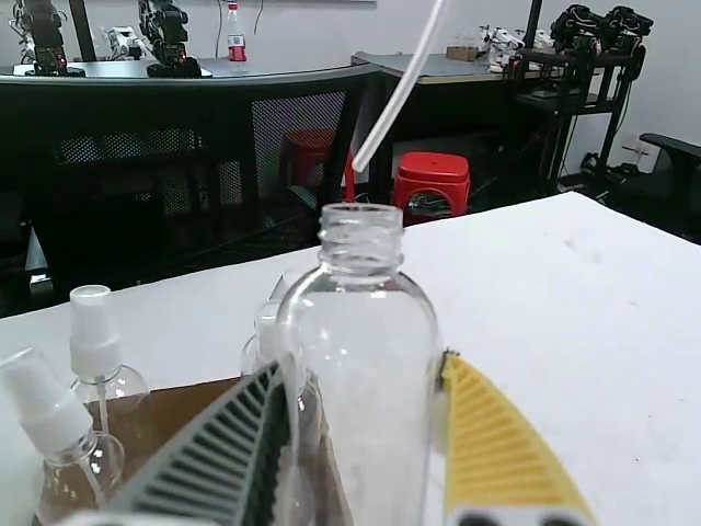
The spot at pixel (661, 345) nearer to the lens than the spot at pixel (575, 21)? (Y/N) Y
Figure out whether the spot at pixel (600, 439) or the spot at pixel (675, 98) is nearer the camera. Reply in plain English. The spot at pixel (600, 439) is in front.
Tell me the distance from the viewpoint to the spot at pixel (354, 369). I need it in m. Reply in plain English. Around 0.110 m.
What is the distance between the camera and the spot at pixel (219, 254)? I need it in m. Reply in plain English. Maybe 0.715 m.
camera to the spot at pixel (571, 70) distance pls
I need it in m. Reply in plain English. Estimated at 1.766 m.
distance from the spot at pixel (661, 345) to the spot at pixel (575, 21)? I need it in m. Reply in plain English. My estimate is 1.711 m.
